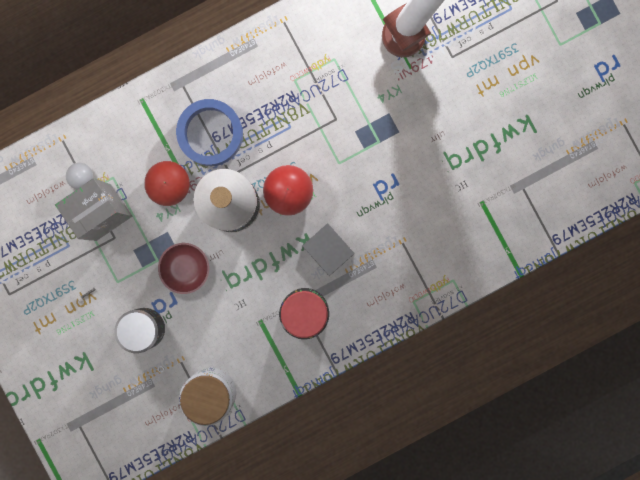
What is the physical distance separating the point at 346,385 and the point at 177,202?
0.966 meters

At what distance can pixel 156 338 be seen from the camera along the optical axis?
8.026 feet

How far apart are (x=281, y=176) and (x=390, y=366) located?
97.3cm

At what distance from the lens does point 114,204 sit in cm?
240.9

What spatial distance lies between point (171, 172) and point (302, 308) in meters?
0.303

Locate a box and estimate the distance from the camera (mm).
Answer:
(93, 210), 2369 mm

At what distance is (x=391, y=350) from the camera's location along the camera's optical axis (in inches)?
133.05

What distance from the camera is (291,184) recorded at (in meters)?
2.496

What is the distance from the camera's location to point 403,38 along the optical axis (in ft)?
8.011

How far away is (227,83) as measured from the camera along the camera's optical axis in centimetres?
257.0

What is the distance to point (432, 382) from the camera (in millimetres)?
3379

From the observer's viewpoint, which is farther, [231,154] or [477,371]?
[477,371]

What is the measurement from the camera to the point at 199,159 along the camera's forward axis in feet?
8.270

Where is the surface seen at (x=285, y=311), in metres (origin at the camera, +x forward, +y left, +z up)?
(2.421, 0.052, -0.107)

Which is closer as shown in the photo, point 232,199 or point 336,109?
point 232,199

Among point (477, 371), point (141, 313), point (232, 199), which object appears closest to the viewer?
point (232, 199)

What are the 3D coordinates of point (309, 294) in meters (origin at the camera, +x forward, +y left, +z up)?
(2.421, 0.016, -0.082)

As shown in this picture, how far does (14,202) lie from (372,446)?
1.118 m

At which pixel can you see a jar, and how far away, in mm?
[304, 313], 2421 mm
